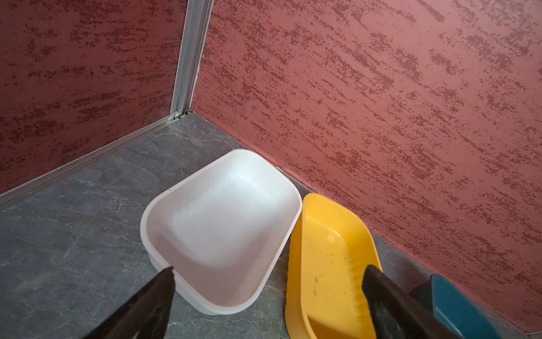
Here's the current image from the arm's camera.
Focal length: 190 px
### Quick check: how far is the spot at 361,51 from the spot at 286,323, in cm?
43.4

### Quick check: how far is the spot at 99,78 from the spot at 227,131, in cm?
28.3

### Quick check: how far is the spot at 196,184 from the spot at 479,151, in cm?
53.2

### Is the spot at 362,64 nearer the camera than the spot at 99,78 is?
no

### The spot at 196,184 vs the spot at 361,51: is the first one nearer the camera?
yes

